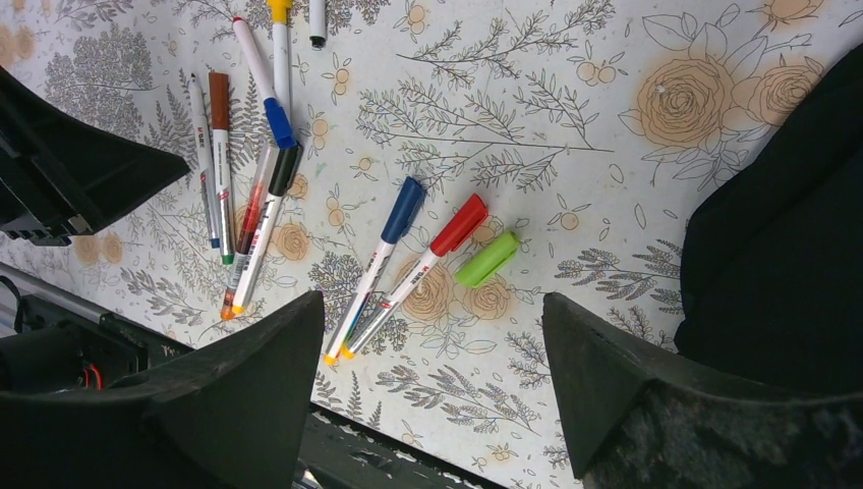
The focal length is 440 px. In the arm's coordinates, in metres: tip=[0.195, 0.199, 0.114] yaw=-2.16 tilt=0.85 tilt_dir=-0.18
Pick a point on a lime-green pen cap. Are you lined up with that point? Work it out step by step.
Lime-green pen cap: at (499, 252)
Where the gripper would land if lowered straight down: (516, 259)
Error right in the image ≈ -0.007 m
Error up in the image ≈ 0.006 m
Image right, in the arm's axes = (cos(yaw), sin(yaw)) = (cos(-2.16), sin(-2.16)) = (-0.556, -0.831)
Image up, in the arm's axes = (-sin(yaw), cos(yaw)) = (0.831, -0.556)
Move = error right · image right + error up · image up = -0.007 · (-0.556, -0.831) + 0.006 · (0.831, -0.556) = (0.009, 0.002) m
Goal = tip + move = (0.195, 0.199) + (0.009, 0.002) = (0.204, 0.201) m
Length of the move = √(0.009² + 0.002²) = 0.009 m
Lined up (within 0.02 m)? 0.009 < 0.02, so yes
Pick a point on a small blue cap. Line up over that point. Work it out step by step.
Small blue cap: at (280, 124)
Where the gripper would land if lowered straight down: (516, 259)
Error right in the image ≈ -0.149 m
Error up in the image ≈ 0.081 m
Image right, in the arm's axes = (cos(yaw), sin(yaw)) = (cos(-2.16), sin(-2.16)) = (-0.556, -0.831)
Image up, in the arm's axes = (-sin(yaw), cos(yaw)) = (0.831, -0.556)
Move = error right · image right + error up · image up = -0.149 · (-0.556, -0.831) + 0.081 · (0.831, -0.556) = (0.150, 0.079) m
Goal = tip + move = (0.195, 0.199) + (0.150, 0.079) = (0.345, 0.278) m
Length of the move = √(0.150² + 0.079²) = 0.170 m
Lined up already (within 0.02 m)? 0.170 ≥ 0.02, so no
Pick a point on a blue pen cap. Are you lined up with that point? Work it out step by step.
Blue pen cap: at (411, 196)
Where the gripper would land if lowered straight down: (516, 259)
Error right in the image ≈ -0.061 m
Error up in the image ≈ 0.036 m
Image right, in the arm's axes = (cos(yaw), sin(yaw)) = (cos(-2.16), sin(-2.16)) = (-0.556, -0.831)
Image up, in the arm's axes = (-sin(yaw), cos(yaw)) = (0.831, -0.556)
Move = error right · image right + error up · image up = -0.061 · (-0.556, -0.831) + 0.036 · (0.831, -0.556) = (0.064, 0.031) m
Goal = tip + move = (0.195, 0.199) + (0.064, 0.031) = (0.259, 0.230) m
Length of the move = √(0.064² + 0.031²) = 0.071 m
Lined up (within 0.02 m)? 0.071 ≥ 0.02, so no
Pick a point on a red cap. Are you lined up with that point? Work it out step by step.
Red cap: at (471, 214)
Where the gripper would land if lowered straight down: (516, 259)
Error right in the image ≈ -0.024 m
Error up in the image ≈ 0.026 m
Image right, in the arm's axes = (cos(yaw), sin(yaw)) = (cos(-2.16), sin(-2.16)) = (-0.556, -0.831)
Image up, in the arm's axes = (-sin(yaw), cos(yaw)) = (0.831, -0.556)
Move = error right · image right + error up · image up = -0.024 · (-0.556, -0.831) + 0.026 · (0.831, -0.556) = (0.035, 0.005) m
Goal = tip + move = (0.195, 0.199) + (0.035, 0.005) = (0.230, 0.204) m
Length of the move = √(0.035² + 0.005²) = 0.035 m
Lined up (within 0.02 m)? 0.035 ≥ 0.02, so no
